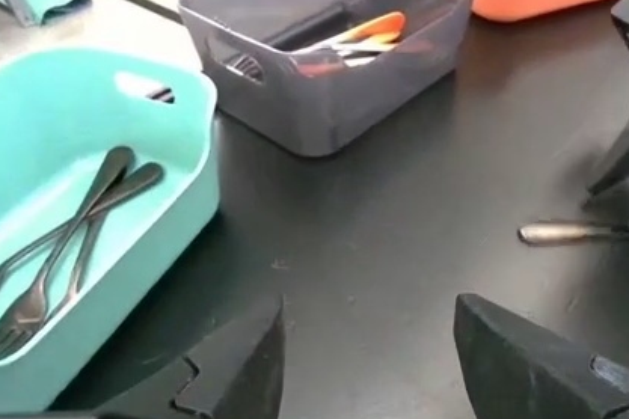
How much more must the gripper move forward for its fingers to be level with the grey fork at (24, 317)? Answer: 0.129 metres
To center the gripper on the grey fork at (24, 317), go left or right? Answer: Left
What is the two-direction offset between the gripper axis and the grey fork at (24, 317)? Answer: Left 0.170 metres, down 0.075 metres
